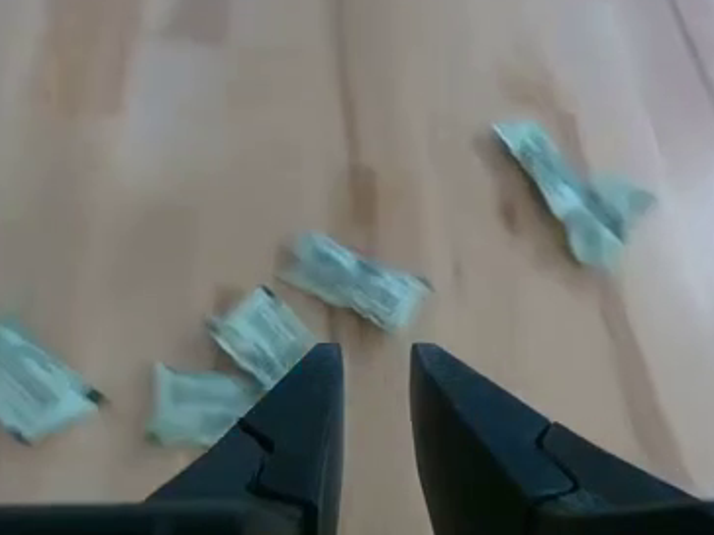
Checking: how far is pixel x=18, y=373 from my camera right now, in meters? Format: JSON
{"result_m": 0.20}

Does pixel x=671, y=263 lie beyond 0.5 m of the camera? Format: JSON
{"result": false}

What's the distance between pixel x=634, y=222 and pixel x=77, y=330, in meters? Format: JSON
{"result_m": 0.25}

what is distance of pixel x=252, y=151 to the camera
(in meters) Format: JSON
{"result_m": 0.28}

Depth reading at pixel x=261, y=304, in meters? Format: JSON
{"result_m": 0.24}

I need to know which of pixel x=77, y=330 and pixel x=536, y=224 is farther from the camera. Format: JSON
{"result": "pixel x=536, y=224"}

Give the depth of pixel x=634, y=222 relative to the camera. (in meters) Format: JSON
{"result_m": 0.31}

